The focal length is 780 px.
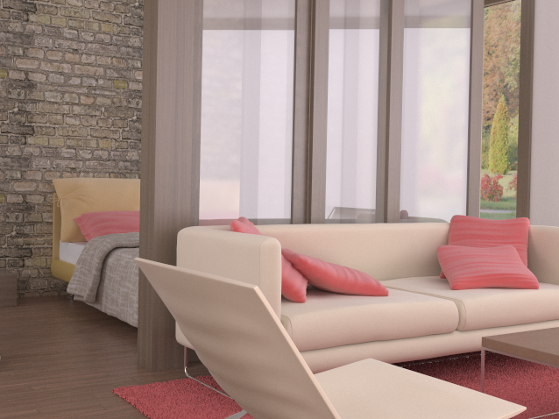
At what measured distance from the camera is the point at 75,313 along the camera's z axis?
5.75 metres

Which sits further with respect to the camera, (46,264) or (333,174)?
(46,264)

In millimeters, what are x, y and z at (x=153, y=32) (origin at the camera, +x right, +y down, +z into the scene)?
(-644, -906, 4009)

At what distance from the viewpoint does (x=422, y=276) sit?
465 cm

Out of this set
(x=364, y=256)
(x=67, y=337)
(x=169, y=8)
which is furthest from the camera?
(x=67, y=337)

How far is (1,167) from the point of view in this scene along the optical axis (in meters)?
6.36

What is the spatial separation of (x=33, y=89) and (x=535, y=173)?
13.6 ft

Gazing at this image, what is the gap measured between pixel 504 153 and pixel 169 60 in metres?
3.85

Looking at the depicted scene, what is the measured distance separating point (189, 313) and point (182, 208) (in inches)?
84.5

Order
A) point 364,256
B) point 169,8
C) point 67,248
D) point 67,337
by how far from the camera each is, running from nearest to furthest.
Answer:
point 169,8 → point 364,256 → point 67,337 → point 67,248

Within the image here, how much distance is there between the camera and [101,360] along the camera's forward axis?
427 cm

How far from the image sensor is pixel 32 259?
21.4 ft

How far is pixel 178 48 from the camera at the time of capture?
13.2 ft

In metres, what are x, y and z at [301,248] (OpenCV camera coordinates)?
(0.12, 0.21, 4.19)

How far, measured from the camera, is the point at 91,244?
218 inches

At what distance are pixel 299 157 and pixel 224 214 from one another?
579 mm

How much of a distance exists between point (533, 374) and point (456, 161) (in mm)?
1633

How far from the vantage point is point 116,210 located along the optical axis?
6.52 m

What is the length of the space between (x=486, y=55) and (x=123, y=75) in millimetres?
3275

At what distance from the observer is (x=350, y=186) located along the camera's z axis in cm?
472

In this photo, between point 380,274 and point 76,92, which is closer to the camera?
point 380,274

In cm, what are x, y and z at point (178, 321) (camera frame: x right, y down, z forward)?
(-27, 30, 212)
